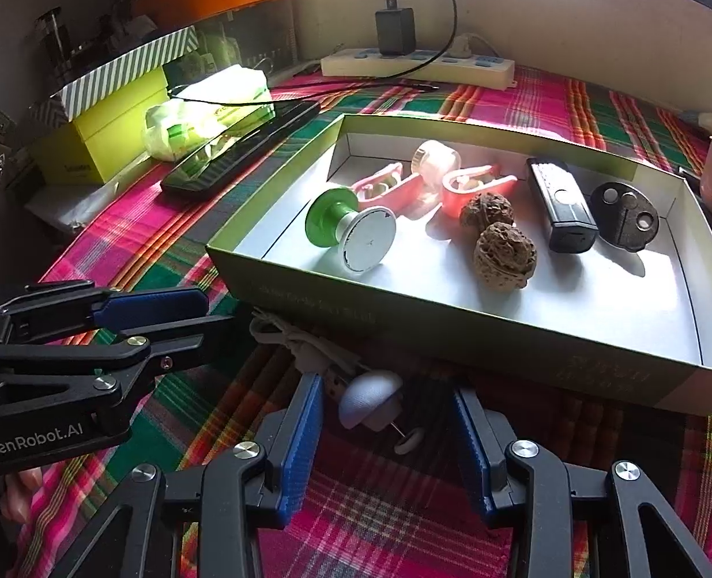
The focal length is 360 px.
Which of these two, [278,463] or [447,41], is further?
[447,41]

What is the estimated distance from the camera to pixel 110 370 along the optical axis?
0.092 m

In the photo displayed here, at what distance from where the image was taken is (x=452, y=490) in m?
0.106

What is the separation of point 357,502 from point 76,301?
0.481 feet

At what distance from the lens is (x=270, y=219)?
18.9cm

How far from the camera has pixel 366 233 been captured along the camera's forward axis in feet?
0.513

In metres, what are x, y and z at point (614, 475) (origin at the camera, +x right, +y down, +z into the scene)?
(0.059, 0.043, 0.057)

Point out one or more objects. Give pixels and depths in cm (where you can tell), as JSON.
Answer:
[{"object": "bundled white cable", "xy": [303, 344]}, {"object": "black remote", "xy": [560, 203], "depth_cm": 15.8}, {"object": "black oval fob", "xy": [626, 215], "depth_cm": 15.4}, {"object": "box", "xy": [499, 350], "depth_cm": 11.7}, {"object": "power strip", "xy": [467, 73], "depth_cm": 34.1}]

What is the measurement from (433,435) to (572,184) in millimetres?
155

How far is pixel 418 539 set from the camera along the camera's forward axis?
9.6cm

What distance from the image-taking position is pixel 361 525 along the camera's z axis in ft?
0.335

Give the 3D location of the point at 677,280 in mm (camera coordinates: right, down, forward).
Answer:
(179, -5, 138)

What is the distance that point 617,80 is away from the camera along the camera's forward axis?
1.115ft

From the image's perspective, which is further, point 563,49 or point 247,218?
point 563,49

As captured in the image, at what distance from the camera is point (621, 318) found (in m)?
0.133

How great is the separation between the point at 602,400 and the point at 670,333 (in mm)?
59

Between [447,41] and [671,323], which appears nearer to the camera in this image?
[671,323]

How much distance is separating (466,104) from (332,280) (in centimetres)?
27.5
